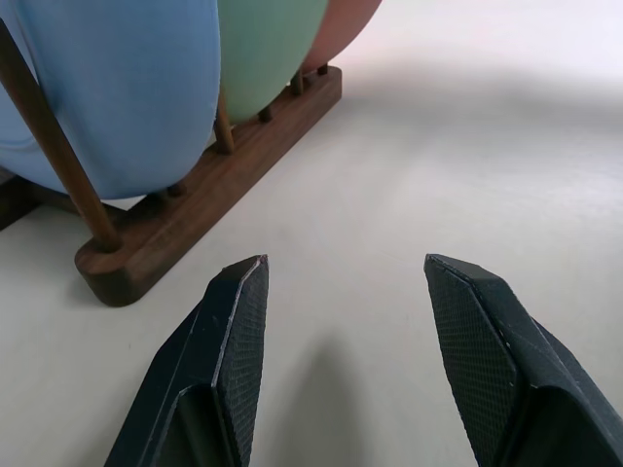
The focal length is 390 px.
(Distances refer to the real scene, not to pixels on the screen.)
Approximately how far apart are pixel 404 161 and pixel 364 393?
13.4cm

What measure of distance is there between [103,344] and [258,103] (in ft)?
0.409

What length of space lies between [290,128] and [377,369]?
5.68 inches

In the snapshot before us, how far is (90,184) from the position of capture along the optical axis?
0.124 metres

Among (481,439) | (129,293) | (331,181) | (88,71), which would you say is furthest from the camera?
(331,181)

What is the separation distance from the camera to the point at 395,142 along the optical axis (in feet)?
0.737

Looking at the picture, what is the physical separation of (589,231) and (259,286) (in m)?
0.147

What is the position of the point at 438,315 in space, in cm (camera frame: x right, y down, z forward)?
(3.4, 2.2, 10.5)

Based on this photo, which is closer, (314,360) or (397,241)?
(314,360)

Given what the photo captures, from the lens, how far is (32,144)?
12.1cm

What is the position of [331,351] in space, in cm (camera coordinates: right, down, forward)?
(0.6, 3.8, 12.7)

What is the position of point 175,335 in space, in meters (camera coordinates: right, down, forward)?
(-0.025, 0.018, 0.069)

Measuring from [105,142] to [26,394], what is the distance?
84 mm

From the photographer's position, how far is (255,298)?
0.094 m

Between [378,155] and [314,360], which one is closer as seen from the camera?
[314,360]

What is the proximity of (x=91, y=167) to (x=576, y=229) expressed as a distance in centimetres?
19.1

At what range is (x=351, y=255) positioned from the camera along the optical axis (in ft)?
0.524

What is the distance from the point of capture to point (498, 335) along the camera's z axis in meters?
0.066

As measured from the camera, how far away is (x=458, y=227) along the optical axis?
169 millimetres

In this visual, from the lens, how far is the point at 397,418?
0.109 meters

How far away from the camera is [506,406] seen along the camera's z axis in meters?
0.063

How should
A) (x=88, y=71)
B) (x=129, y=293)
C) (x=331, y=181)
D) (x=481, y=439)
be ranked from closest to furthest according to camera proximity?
(x=481, y=439), (x=88, y=71), (x=129, y=293), (x=331, y=181)

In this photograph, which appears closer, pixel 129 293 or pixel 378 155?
pixel 129 293
